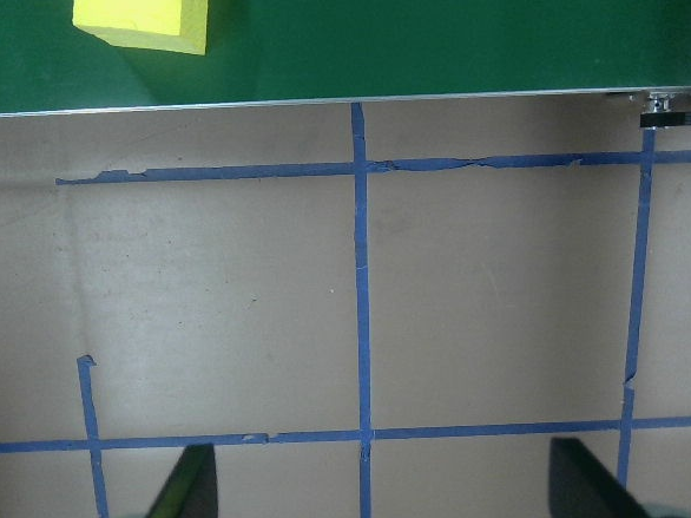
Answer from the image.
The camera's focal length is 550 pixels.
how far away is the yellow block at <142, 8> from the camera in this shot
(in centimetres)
Close to 32.3 centimetres.
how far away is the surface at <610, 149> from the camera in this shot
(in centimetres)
Close to 47.9 centimetres.
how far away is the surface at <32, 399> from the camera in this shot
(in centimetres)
Close to 51.4 centimetres.
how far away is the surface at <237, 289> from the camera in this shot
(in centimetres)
Close to 49.7 centimetres.
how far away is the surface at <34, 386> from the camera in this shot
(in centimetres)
Close to 51.1 centimetres.
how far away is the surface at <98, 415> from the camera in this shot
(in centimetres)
Close to 51.9 centimetres.
